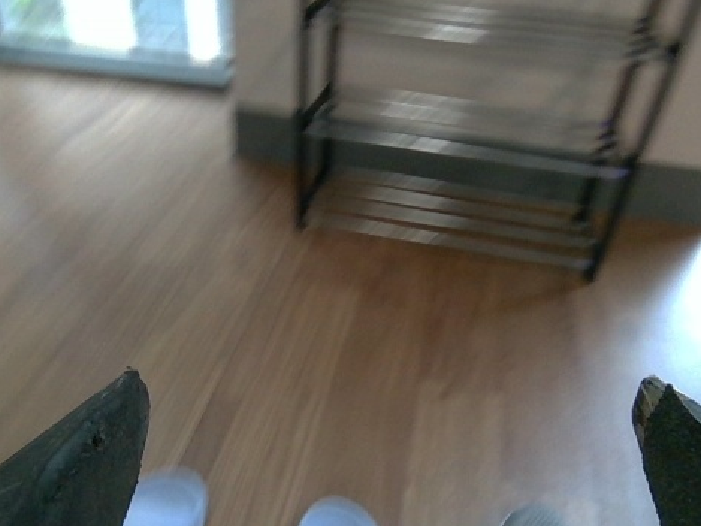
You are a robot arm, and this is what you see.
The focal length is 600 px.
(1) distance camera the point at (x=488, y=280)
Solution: 948 mm
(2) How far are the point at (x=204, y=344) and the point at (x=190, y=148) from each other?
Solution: 616 mm
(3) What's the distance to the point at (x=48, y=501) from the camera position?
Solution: 69 mm
